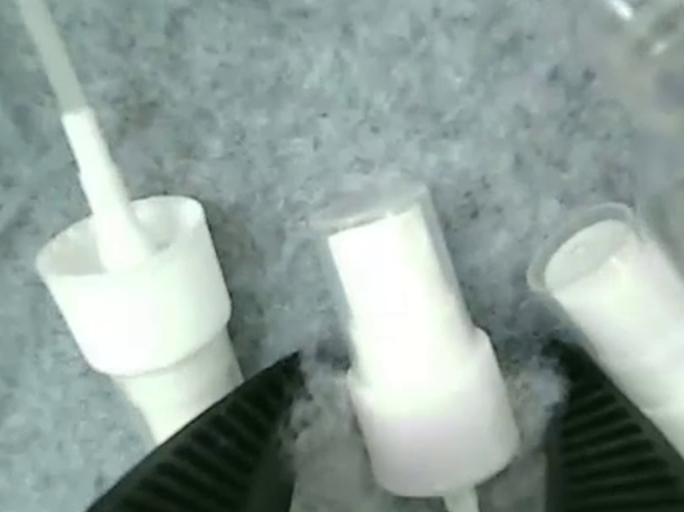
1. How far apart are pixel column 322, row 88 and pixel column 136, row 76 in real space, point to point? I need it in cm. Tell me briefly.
The distance from pixel column 322, row 88 to pixel column 136, row 76 is 2.6 cm.
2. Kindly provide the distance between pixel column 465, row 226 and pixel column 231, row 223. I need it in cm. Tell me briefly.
As the crow flies, pixel column 465, row 226 to pixel column 231, row 223 is 3.6 cm.
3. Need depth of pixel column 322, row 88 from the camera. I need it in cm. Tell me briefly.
Pixel column 322, row 88 has a depth from the camera of 10.1 cm.
